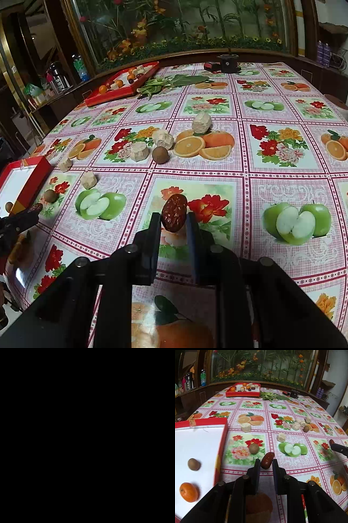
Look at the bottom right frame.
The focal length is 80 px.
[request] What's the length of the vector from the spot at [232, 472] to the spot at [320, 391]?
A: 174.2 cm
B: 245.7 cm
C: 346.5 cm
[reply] A: 174.2 cm
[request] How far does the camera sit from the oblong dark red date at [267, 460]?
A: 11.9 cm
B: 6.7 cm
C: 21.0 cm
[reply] A: 11.9 cm
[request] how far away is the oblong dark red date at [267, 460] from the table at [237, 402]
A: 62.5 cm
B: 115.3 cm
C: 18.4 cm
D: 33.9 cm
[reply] D: 33.9 cm
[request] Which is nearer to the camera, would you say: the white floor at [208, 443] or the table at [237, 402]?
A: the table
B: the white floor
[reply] B: the white floor
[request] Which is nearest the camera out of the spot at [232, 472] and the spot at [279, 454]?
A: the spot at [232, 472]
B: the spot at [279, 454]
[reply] A: the spot at [232, 472]
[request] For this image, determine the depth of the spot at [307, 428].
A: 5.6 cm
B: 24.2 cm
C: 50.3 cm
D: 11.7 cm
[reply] B: 24.2 cm
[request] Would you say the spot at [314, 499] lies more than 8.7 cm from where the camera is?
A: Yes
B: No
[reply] B: No
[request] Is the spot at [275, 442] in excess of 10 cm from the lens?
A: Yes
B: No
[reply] A: Yes
